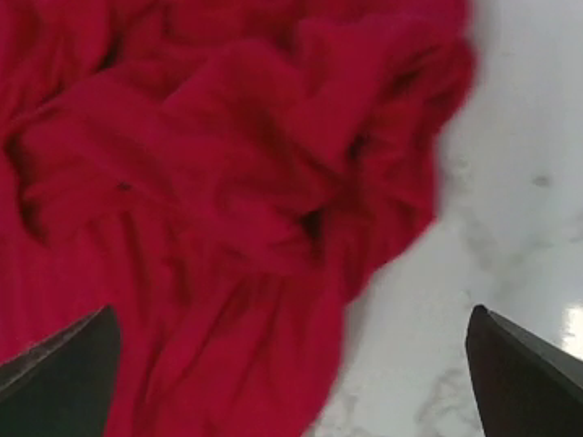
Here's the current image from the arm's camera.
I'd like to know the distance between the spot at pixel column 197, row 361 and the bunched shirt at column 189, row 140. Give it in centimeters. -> My estimate is 11.4 cm.
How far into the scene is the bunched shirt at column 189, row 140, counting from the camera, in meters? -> 0.293 m from the camera.
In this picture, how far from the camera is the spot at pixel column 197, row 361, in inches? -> Maybe 12.9 in.
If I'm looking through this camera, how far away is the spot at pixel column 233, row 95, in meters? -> Roughly 0.291 m.
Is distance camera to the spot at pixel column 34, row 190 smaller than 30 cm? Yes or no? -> No.
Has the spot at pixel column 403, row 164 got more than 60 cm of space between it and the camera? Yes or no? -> No.
